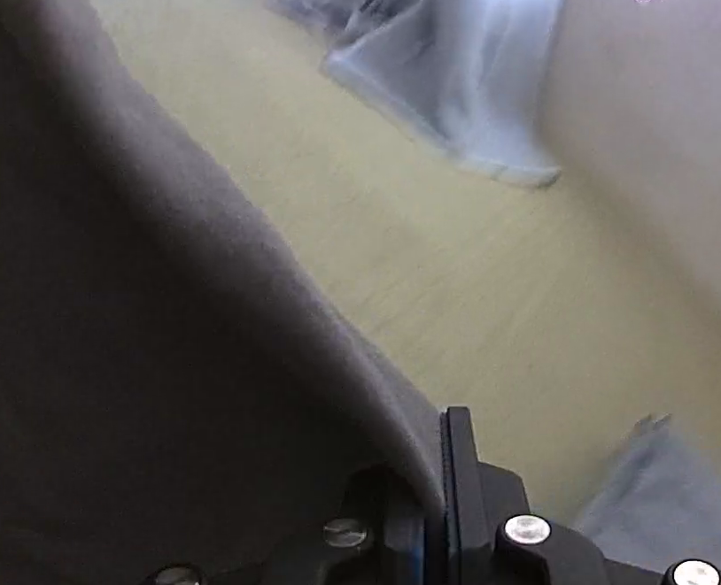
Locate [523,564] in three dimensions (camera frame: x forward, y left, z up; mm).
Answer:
(69, -22, -40)

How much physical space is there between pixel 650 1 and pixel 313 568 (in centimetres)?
145.4

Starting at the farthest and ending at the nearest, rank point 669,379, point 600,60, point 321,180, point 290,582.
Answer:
point 600,60, point 669,379, point 321,180, point 290,582

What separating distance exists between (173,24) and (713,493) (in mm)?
1025

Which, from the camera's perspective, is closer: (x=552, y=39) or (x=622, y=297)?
(x=622, y=297)

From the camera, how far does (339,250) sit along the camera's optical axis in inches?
25.05

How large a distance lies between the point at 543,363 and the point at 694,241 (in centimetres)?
82.6

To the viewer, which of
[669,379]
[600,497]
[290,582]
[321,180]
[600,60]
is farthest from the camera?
[600,60]

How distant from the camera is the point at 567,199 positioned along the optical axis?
3.823ft

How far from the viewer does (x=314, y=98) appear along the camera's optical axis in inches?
33.73

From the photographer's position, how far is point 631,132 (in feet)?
3.98

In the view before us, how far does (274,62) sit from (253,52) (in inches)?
1.61

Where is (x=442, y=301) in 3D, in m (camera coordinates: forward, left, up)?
(0.670, -0.101, -0.011)

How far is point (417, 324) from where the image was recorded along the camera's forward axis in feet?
2.03

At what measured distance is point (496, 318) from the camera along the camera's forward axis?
27.89 inches

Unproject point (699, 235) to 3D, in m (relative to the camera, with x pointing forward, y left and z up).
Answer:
(1.194, -0.862, 0.145)

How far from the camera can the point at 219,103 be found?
0.71 m

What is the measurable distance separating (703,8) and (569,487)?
119.1 cm

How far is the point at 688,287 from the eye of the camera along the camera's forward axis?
125.4 centimetres

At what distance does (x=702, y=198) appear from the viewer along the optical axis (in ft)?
3.81

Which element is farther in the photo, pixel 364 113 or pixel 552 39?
pixel 552 39

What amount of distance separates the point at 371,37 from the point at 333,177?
504 millimetres

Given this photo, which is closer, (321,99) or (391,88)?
(321,99)
